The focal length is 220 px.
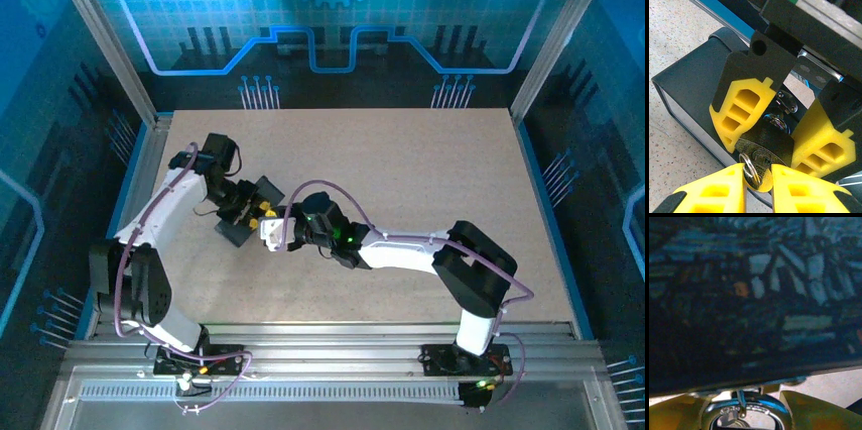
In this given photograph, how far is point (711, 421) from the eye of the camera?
0.071 metres

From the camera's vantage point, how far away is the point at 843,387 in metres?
0.585

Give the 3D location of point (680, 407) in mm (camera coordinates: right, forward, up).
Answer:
(-24, 71, -27)

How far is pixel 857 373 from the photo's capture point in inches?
21.88

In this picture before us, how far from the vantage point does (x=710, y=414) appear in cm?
7.0

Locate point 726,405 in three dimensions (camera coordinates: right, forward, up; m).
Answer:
(-0.010, 0.073, -0.027)

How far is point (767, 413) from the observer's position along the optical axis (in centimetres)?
7.1

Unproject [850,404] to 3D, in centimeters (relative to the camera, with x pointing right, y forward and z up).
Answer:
(32.4, 77.3, -27.9)

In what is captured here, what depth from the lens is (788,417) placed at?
0.071m

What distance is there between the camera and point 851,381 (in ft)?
1.910

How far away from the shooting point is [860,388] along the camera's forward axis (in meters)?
0.657

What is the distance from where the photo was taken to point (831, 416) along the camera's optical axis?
0.069 metres
